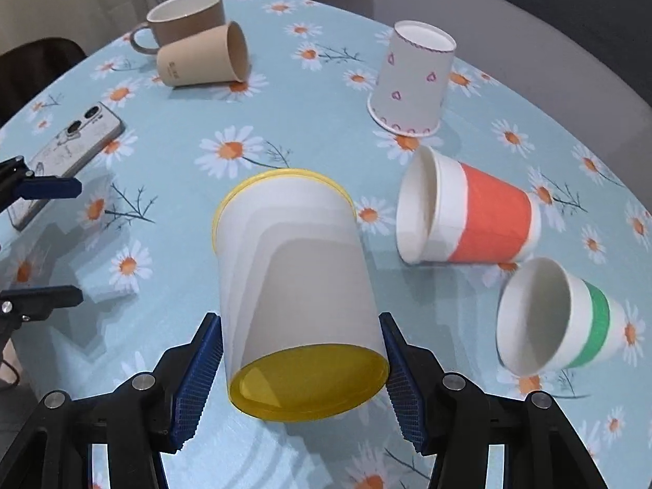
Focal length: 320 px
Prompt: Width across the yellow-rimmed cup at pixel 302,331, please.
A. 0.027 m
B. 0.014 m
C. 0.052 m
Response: C

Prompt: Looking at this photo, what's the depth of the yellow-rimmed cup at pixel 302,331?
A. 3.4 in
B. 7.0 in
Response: A

